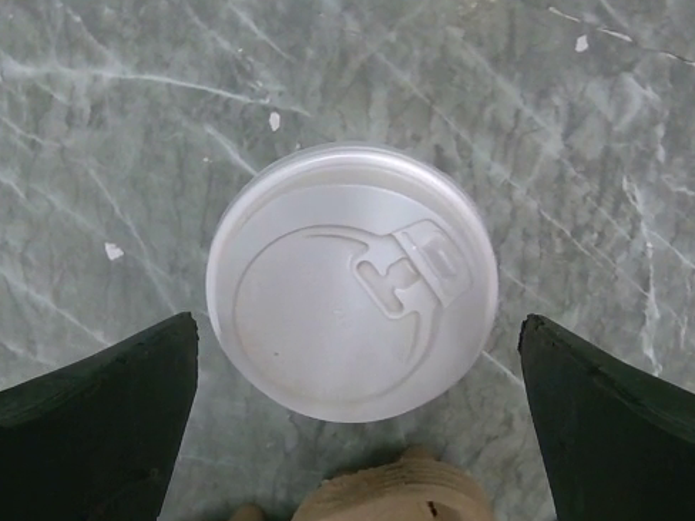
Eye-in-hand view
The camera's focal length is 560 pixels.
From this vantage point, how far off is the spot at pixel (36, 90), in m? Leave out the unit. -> 0.262
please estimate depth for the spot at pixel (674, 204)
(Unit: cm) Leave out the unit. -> 26.5
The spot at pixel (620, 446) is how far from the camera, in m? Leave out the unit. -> 0.086
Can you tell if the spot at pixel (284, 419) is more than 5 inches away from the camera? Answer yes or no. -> Yes.
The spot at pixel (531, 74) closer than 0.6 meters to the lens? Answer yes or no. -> Yes.
